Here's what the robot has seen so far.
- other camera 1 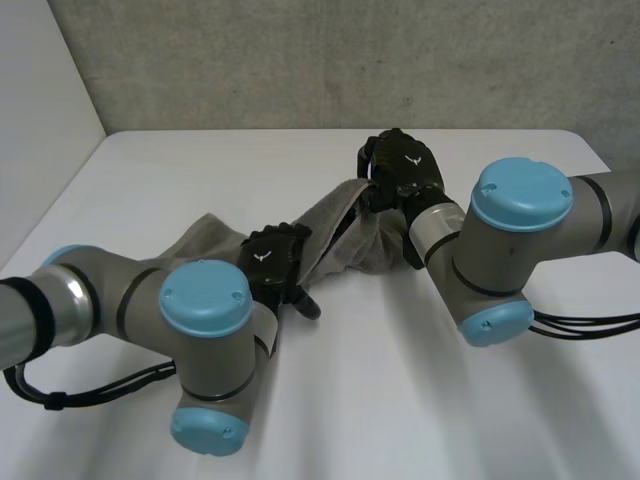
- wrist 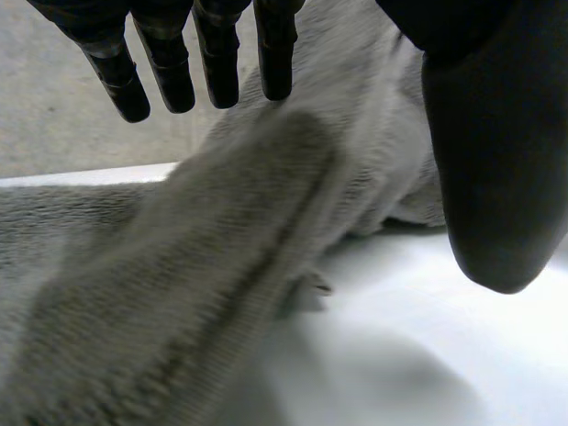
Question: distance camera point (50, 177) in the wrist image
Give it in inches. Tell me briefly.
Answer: Maybe 21.9 inches.

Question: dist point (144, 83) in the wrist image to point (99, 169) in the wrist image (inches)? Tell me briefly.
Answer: roughly 6.4 inches

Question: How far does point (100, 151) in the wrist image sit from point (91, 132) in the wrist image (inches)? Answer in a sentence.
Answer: It comes to 1.2 inches.

